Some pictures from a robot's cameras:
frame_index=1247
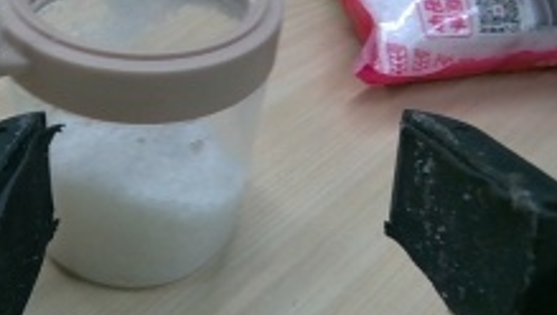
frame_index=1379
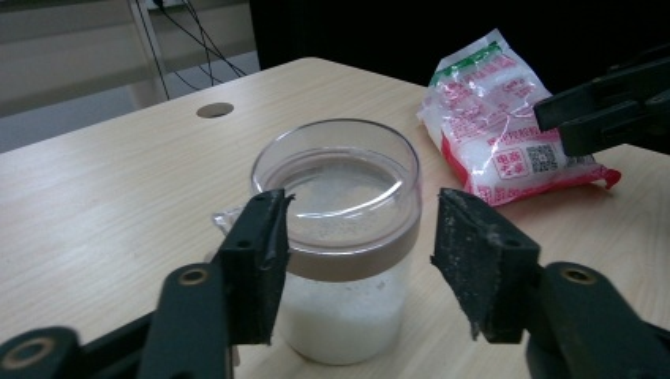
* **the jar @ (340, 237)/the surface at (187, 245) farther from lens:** surface at (187, 245)
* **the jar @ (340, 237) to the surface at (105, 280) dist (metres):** 0.198
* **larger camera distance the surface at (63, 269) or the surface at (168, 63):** surface at (168, 63)
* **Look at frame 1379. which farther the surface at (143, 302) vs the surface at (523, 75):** surface at (523, 75)
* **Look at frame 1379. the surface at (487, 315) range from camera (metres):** 0.077
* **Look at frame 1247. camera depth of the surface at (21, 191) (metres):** 0.078
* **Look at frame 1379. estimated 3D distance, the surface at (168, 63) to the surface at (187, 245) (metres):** 1.525
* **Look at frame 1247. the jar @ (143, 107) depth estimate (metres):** 0.125
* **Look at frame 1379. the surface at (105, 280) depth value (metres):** 0.237
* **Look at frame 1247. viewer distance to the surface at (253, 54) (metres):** 0.136
